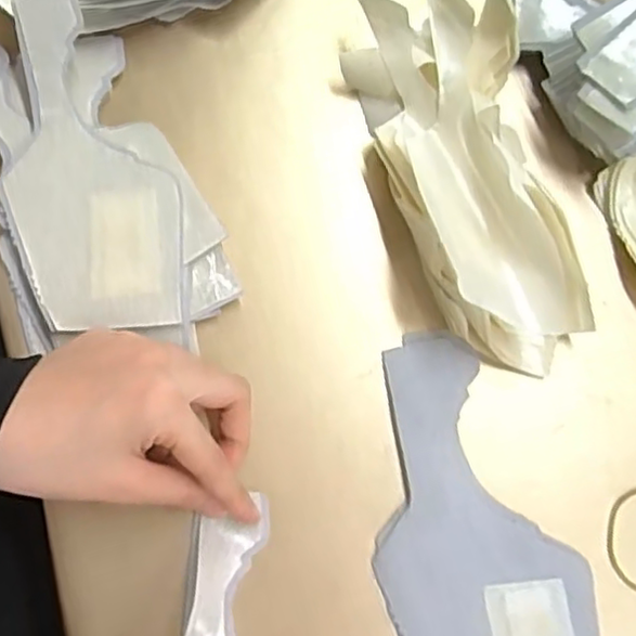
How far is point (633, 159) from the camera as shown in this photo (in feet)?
1.215

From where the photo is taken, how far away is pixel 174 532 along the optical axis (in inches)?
13.66

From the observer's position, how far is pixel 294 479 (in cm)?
35.9

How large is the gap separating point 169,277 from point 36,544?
232mm

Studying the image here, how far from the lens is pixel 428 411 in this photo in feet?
1.181

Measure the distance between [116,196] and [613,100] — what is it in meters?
0.248

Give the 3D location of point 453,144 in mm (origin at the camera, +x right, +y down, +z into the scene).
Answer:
(70, -92, 373)

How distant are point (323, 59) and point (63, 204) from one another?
16.6 centimetres

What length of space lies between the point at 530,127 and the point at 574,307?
0.352ft

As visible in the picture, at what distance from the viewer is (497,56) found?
0.378m

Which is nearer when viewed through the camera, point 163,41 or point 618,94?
point 618,94

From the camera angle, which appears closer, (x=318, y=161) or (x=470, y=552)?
(x=470, y=552)

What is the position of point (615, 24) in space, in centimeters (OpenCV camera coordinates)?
(14.4, -14.4, 34.8)

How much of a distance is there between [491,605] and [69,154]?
29.7 cm

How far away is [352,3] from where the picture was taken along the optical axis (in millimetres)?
394

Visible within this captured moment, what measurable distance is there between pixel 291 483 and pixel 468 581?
0.090 m

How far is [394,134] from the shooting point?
373 mm

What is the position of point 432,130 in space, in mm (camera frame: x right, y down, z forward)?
(60, -100, 377)

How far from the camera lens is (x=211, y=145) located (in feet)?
1.238

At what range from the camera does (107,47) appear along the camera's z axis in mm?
379
